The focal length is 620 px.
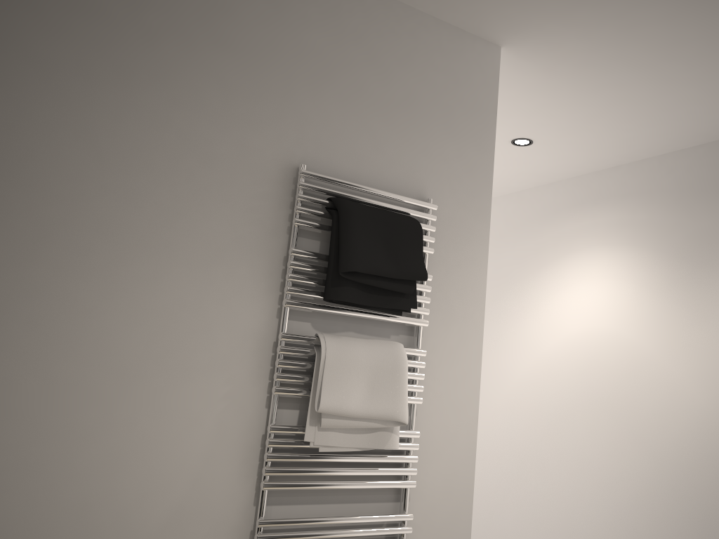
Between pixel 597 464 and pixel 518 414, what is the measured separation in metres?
0.58

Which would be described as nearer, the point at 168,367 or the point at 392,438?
the point at 168,367

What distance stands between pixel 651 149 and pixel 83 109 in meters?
2.58

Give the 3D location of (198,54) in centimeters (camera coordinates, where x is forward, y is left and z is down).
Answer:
(164, 42, -51)

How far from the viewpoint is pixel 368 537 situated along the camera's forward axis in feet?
5.71

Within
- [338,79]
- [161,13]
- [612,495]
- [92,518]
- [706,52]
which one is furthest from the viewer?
[612,495]

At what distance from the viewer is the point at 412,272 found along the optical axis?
1742 millimetres

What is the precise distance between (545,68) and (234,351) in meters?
1.57

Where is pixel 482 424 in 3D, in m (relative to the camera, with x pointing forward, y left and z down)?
(3.80, -0.75, 1.07)

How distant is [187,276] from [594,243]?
2.44m

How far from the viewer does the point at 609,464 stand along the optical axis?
9.88 feet

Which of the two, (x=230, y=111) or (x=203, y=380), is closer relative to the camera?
(x=203, y=380)

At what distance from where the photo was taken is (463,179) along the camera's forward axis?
6.76ft

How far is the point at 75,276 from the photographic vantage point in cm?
143

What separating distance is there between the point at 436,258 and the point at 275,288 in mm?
556

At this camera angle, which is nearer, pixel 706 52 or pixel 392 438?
pixel 392 438

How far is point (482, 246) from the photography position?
2071 millimetres

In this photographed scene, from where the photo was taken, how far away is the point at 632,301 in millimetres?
3063

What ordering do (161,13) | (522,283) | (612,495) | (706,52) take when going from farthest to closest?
(522,283), (612,495), (706,52), (161,13)

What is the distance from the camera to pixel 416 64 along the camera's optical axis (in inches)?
79.1

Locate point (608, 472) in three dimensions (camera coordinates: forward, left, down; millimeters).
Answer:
(3009, -1203, 1082)

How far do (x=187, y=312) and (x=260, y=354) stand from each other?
22 centimetres

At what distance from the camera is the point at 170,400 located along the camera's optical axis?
4.95 feet
